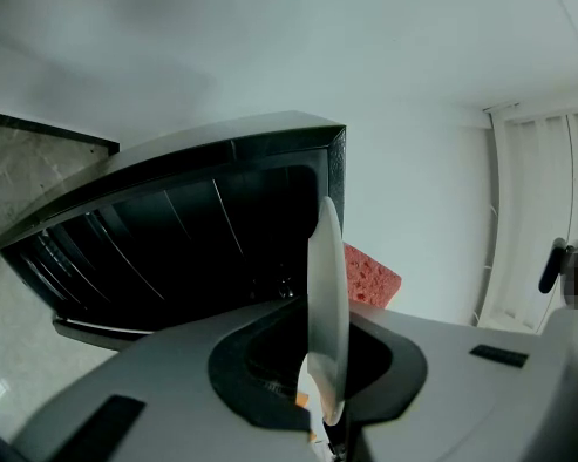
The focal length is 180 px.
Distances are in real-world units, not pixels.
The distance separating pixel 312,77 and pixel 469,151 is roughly 132.5 centimetres.
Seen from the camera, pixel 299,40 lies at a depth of 32.9 centimetres.
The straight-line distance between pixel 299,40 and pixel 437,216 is 126.5 centimetres.
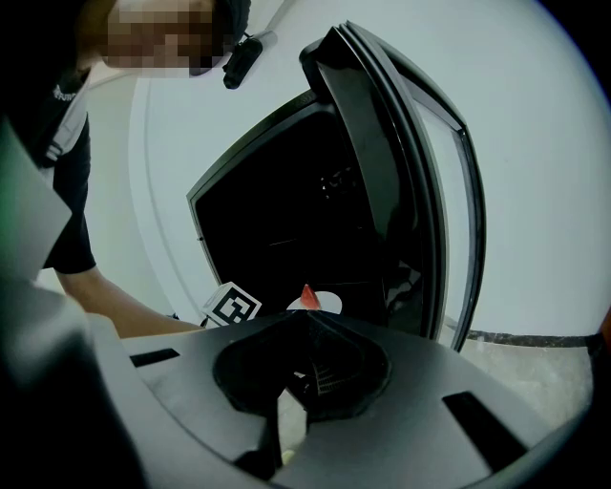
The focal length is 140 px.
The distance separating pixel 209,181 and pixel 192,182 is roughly 51.1 centimetres.
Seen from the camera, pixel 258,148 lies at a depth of 15.9 centimetres.
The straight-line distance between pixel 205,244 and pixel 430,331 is 38.8 centimetres.
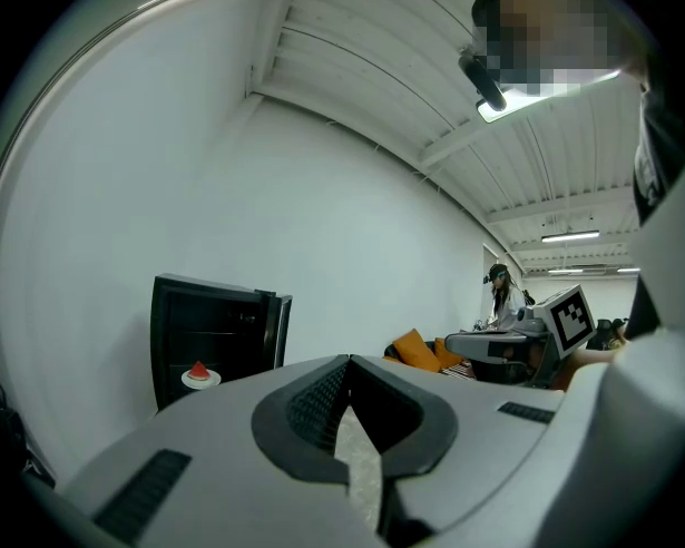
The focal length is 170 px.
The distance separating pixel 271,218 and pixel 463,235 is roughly 259.4 centimetres.
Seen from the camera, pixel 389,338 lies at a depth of 155.8 centimetres.
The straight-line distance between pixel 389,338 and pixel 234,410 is 169.0 centimetres.
